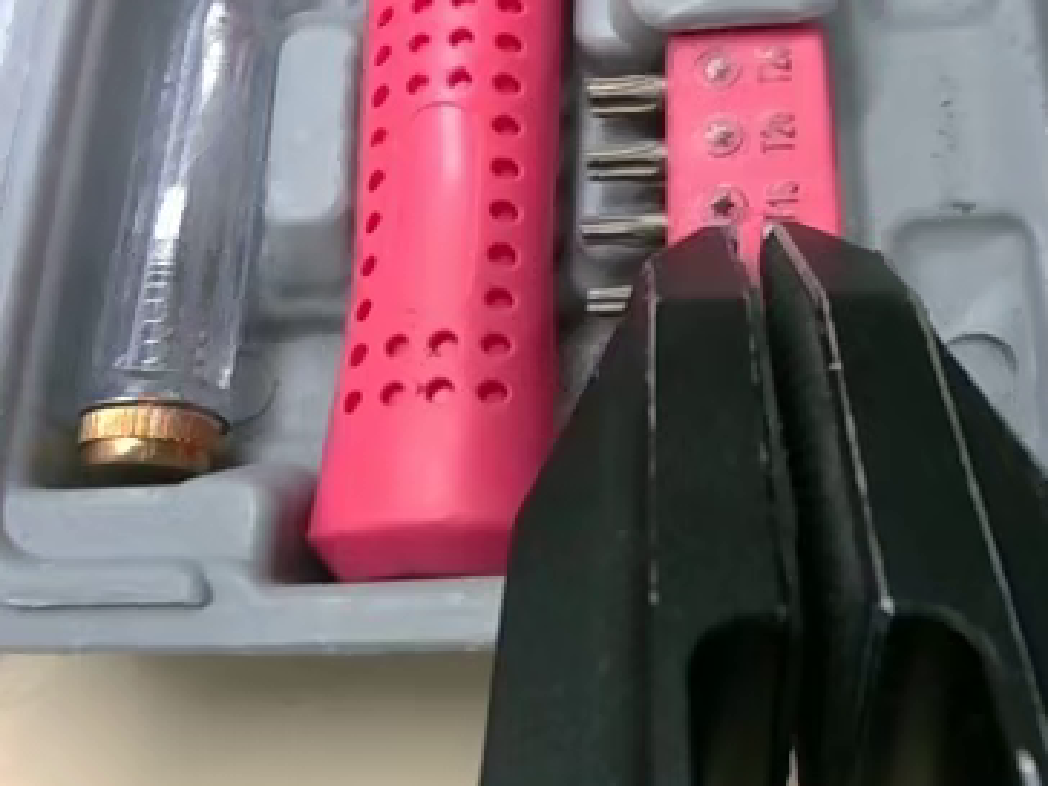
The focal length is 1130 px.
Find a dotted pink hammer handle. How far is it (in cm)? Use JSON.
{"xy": [439, 436], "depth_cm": 10.0}
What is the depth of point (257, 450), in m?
0.12
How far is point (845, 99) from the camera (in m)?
0.13
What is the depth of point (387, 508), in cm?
9.8
